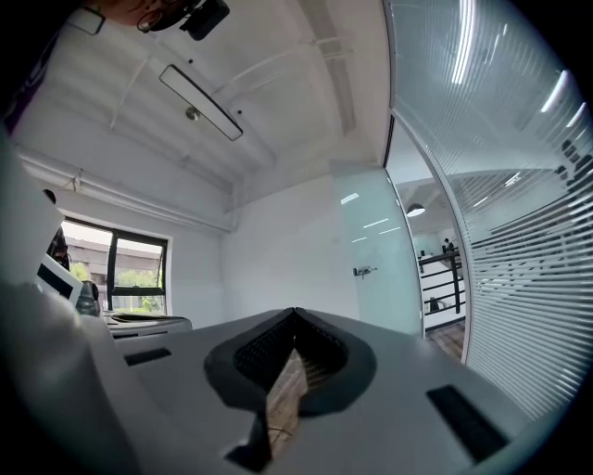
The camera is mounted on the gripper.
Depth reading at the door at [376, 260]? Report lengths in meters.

1.34 m

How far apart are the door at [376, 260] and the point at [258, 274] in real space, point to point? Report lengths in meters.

1.79 m

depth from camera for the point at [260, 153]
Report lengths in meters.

2.26 m

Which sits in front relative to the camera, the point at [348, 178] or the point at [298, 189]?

The point at [348, 178]

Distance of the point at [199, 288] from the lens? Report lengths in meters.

2.17 m

